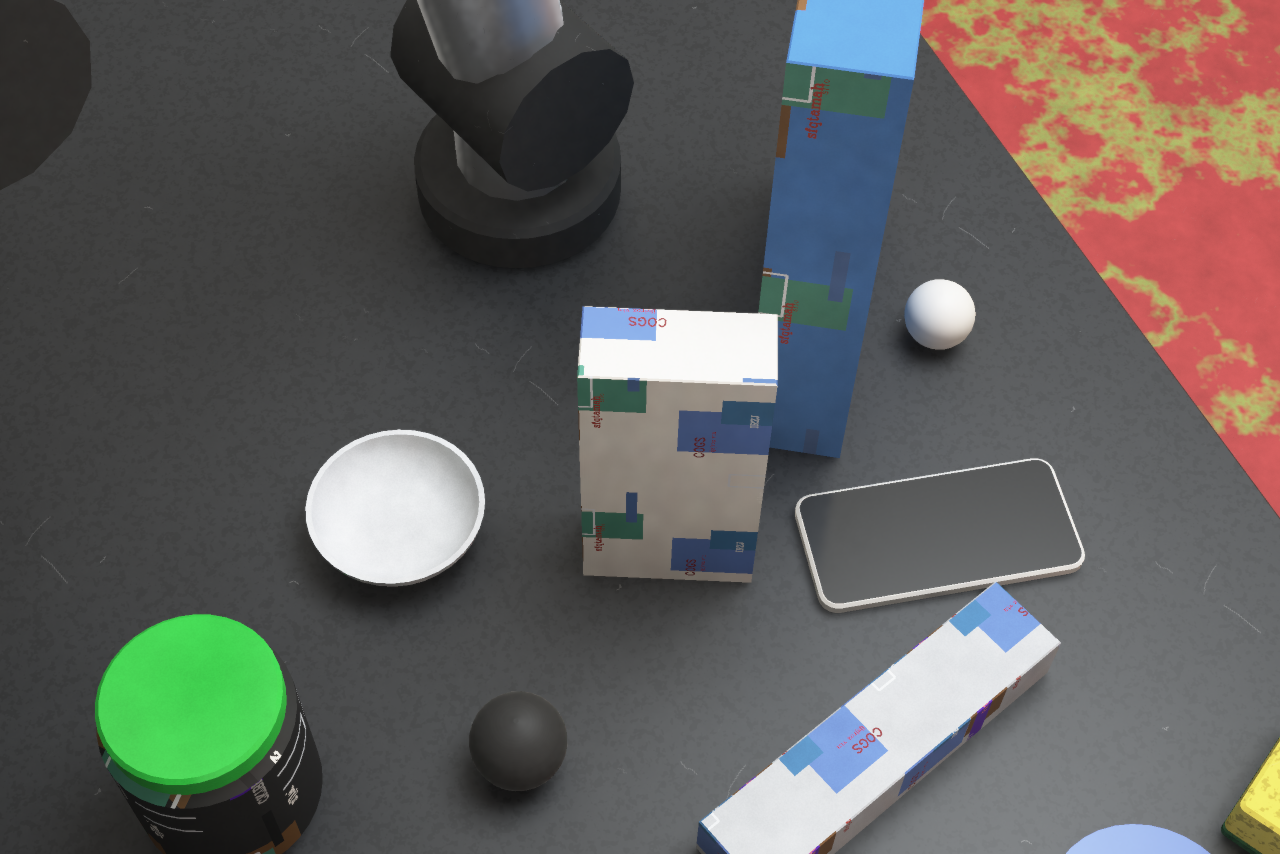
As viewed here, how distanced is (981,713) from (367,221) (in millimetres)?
469

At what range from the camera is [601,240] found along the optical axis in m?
1.073

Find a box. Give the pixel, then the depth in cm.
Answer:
[832, 203], 81.6 cm

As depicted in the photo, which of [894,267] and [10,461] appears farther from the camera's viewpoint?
[894,267]

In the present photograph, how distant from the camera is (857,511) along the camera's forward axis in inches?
37.88

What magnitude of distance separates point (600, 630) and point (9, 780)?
30.1 cm

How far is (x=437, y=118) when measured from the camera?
1.078 m

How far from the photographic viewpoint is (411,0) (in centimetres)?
98.4

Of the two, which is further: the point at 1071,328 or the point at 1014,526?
the point at 1071,328

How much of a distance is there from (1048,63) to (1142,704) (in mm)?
1577

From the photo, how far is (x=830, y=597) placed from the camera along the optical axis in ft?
3.063

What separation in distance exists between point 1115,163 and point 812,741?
5.092 feet

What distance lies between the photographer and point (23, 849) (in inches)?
33.98

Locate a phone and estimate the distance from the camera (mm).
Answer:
(937, 535), 955 mm

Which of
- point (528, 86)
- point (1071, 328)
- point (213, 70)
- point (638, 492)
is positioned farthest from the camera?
point (213, 70)

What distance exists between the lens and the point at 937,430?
1001 mm

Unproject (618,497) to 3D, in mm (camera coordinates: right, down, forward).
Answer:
(-11, 35, 879)

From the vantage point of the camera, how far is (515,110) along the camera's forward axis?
946mm

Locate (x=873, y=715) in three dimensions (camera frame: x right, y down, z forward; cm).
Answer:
(11.3, 13.9, 86.8)
